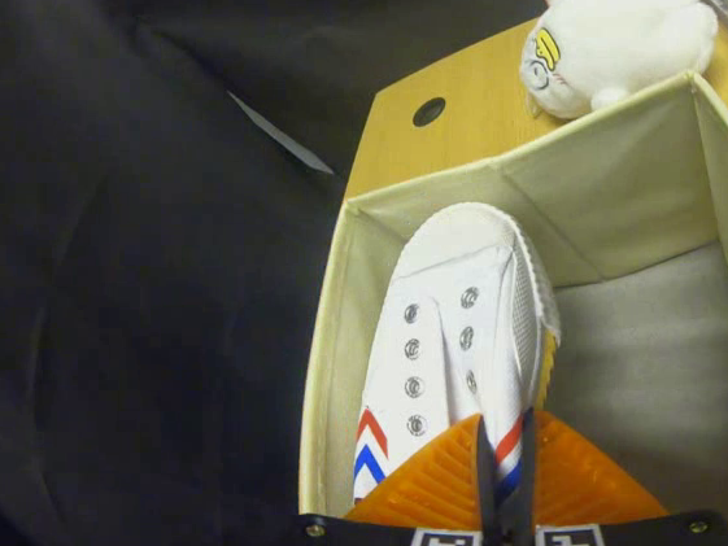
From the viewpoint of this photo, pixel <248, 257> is 32.0 in away.
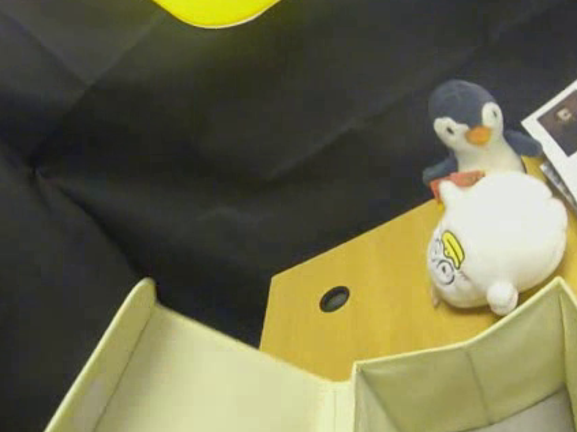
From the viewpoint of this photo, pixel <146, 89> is 30.4 in away.
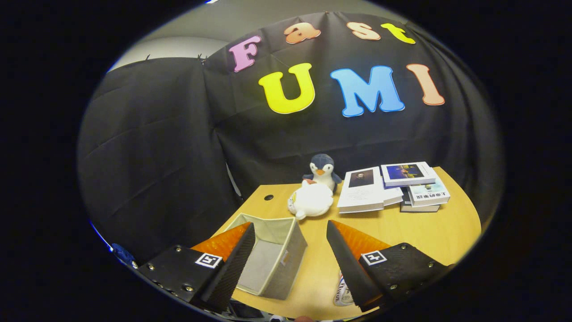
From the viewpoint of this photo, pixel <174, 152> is 26.7 in away.
